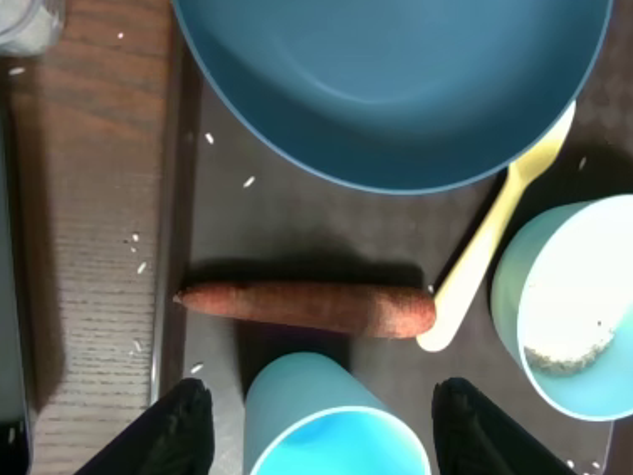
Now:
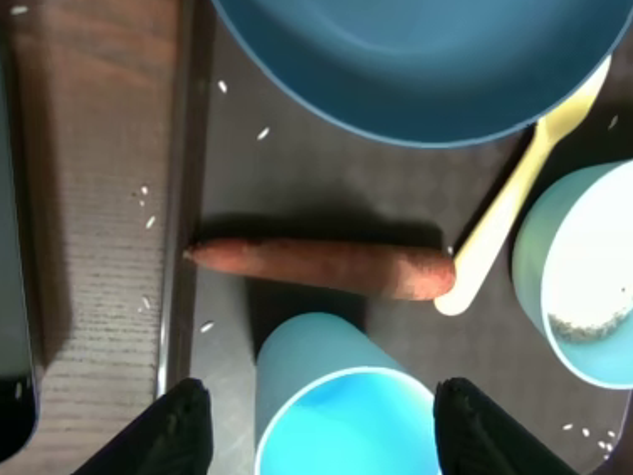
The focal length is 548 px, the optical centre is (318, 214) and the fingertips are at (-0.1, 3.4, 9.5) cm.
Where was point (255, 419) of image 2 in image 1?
[244, 459]
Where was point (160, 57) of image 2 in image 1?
[150, 112]
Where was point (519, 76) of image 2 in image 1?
[490, 123]
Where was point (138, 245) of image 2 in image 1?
[129, 290]
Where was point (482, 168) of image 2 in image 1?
[459, 210]
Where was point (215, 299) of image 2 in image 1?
[204, 341]
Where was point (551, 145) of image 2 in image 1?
[523, 186]
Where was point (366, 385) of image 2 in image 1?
[352, 423]
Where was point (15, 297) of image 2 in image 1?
[10, 343]
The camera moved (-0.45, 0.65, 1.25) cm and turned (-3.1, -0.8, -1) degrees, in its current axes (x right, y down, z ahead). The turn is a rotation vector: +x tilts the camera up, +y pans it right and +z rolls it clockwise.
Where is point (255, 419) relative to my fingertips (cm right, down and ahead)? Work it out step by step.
Same point in image 1: (244, 459)
Lens distortion: small
Without the rotation = (244, 459) rotated by (3.1, 0.8, 1) degrees = (249, 423)
Disparity in x = 249 - 255 = -6 px, too small to triangulate
Depth by eye ≈ 22.8 cm
Right of the camera = (x - centre x) · depth / focal length = (255 - 318) · 22.8 / 548 = -2.6 cm
Down from the camera = (y - centre y) · depth / focal length = (419 - 214) · 22.8 / 548 = 8.5 cm
From the fingertips = (right, down, depth) - fingertips = (-2.6, 8.5, 22.8) - (-0.1, 3.4, 9.5) = (-2.5, 5.1, 13.3) cm
If I closed now, would that point be between the fingertips? no
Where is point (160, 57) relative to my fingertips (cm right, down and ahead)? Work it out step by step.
Same point in image 1: (150, 112)
Lens distortion: small
Without the rotation = (150, 112) rotated by (3.1, 0.8, 1) degrees = (158, 79)
Disparity in y = 79 - 57 = 22 px
Pixels from centre = 79 - 214 = -135 px
Depth = (focal length · move down - pixels from centre · move ahead) / disparity = (548 · 0.65 - (-135) · 1.25) / 22 = (356.2 - (-168.75)) / 22 = 524.95 / 22 = 23.9 cm
Right of the camera = (x - centre x) · depth / focal length = (160 - 318) · 23.9 / 548 = -6.9 cm
Down from the camera = (y - centre y) · depth / focal length = (57 - 214) · 23.9 / 548 = -6.8 cm
From the fingertips = (right, down, depth) - fingertips = (-6.9, -6.8, 23.9) - (-0.1, 3.4, 9.5) = (-6.8, -10.2, 14.4) cm
If I closed now, would that point be between the fingertips? no
